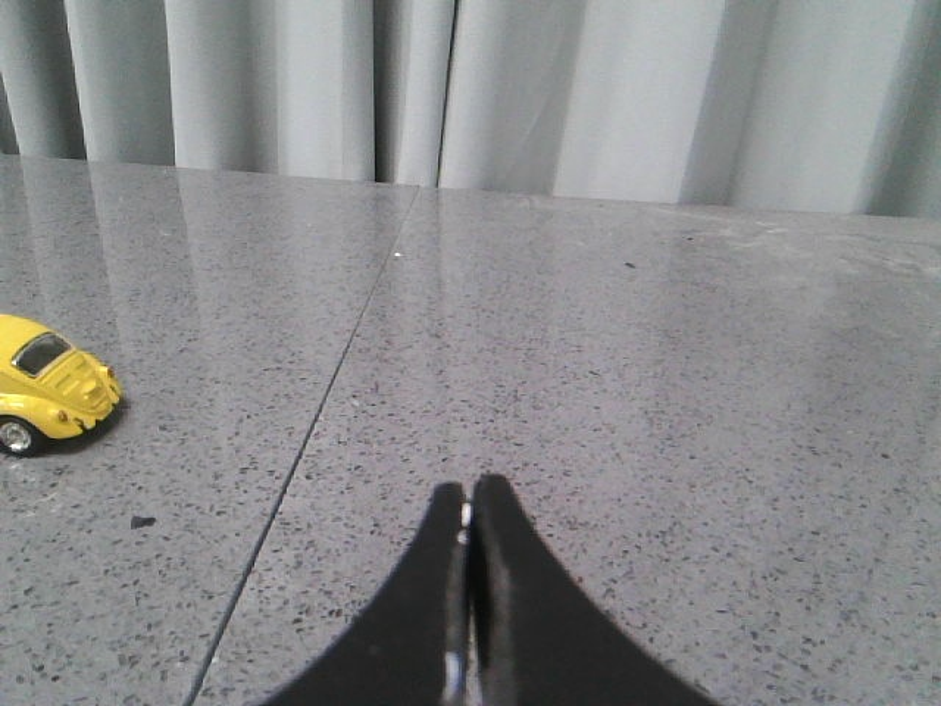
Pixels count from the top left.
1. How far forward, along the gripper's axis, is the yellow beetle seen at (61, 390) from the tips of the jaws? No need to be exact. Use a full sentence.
The gripper's remaining advance to be level with the yellow beetle seen at (61, 390) is 14 cm.
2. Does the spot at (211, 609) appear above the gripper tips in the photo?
No.
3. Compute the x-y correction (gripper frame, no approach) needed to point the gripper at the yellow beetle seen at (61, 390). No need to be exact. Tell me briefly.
Move the gripper 15 cm left and 4 cm down.
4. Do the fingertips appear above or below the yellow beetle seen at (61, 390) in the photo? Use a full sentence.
In the photo, the fingertips are below the yellow beetle seen at (61, 390).
